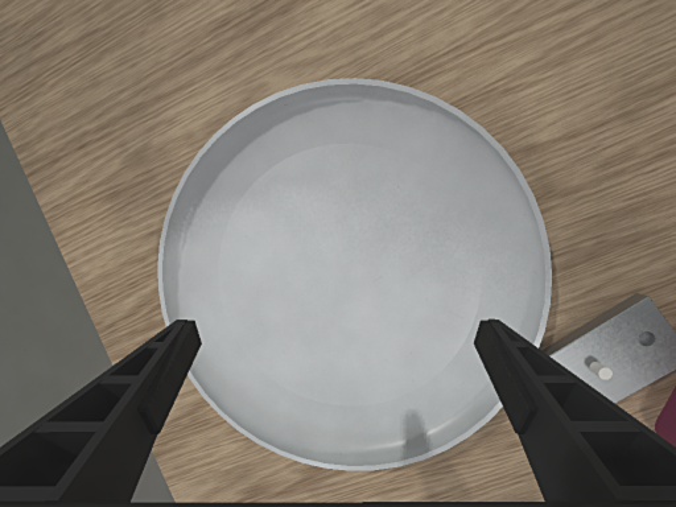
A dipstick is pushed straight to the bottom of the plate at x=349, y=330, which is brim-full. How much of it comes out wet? ~19 millimetres
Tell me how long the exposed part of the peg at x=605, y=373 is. ~9 millimetres
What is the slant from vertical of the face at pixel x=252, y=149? ~69 degrees
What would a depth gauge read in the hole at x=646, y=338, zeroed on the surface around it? ~4 millimetres
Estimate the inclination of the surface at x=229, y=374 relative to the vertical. ~68 degrees
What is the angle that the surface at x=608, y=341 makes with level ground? ~0 degrees
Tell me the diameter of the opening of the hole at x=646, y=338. ~9 millimetres
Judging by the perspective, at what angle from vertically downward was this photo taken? ~9 degrees
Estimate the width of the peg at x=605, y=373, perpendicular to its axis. ~7 millimetres
